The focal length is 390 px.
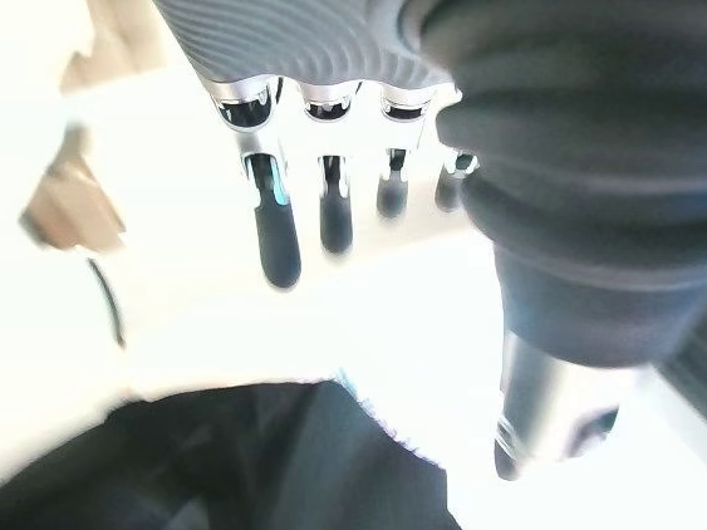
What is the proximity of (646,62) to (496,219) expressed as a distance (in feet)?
0.086

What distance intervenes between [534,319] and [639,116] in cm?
3.3

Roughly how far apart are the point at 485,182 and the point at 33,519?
13.8cm

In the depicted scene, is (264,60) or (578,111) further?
(264,60)

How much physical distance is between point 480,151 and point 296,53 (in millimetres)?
50

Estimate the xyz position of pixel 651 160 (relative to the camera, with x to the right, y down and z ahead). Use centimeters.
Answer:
(3.3, -1.2, 4.4)

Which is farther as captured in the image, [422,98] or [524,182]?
[422,98]

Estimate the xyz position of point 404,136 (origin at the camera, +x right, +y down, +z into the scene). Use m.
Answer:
(0.019, -0.046, 0.142)

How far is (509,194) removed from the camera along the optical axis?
0.060 m

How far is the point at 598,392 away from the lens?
68 mm

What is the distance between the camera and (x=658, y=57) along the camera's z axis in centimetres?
4.2

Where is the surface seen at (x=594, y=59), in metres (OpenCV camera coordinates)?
(0.027, -0.023, 0.045)

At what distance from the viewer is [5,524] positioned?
3.84 inches

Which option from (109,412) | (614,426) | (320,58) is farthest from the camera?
(109,412)

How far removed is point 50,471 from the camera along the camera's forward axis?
0.361ft

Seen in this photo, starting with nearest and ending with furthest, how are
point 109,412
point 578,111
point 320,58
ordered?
point 578,111
point 320,58
point 109,412

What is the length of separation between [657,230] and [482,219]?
0.077 feet

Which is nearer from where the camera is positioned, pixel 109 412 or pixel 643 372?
pixel 643 372

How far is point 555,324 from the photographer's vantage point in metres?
0.062

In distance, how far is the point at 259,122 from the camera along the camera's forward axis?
0.119 meters

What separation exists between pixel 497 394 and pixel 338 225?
118mm

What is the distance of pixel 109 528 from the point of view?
102 millimetres

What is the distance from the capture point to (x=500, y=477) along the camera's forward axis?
8.9cm
